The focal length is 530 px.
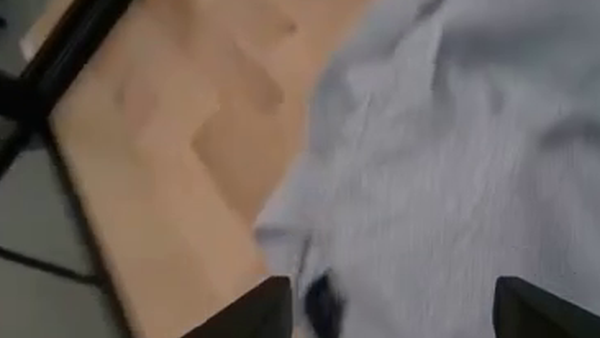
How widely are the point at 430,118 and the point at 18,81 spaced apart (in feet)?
1.708

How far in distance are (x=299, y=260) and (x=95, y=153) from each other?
0.921 feet

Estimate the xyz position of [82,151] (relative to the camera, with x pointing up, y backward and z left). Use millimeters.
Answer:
(16, -532, 208)

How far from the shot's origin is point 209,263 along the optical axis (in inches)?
14.67

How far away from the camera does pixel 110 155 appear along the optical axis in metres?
0.499

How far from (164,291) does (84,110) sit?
0.251 metres

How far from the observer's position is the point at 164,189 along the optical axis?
17.04 inches

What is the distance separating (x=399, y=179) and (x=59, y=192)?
43.7 cm

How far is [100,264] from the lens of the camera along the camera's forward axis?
1.486ft

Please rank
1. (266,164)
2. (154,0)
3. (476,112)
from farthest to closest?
(154,0)
(266,164)
(476,112)

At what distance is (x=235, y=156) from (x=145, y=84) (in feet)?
0.523

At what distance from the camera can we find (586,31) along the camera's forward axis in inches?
8.09

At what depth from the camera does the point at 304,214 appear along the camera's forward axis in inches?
12.92

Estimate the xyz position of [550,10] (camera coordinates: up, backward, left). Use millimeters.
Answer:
(62, -206, -98)

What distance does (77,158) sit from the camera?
0.536m

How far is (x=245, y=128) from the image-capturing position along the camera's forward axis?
0.398 metres

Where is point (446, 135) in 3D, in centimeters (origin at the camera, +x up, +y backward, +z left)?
(1.2, -18.9, -5.3)

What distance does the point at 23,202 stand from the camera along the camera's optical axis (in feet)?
1.887

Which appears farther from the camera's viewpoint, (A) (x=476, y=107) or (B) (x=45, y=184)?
(B) (x=45, y=184)

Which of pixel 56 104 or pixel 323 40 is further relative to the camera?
pixel 56 104

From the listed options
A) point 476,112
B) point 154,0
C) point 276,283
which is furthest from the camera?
point 154,0

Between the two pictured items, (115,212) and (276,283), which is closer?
(276,283)

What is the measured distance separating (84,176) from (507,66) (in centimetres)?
42.3
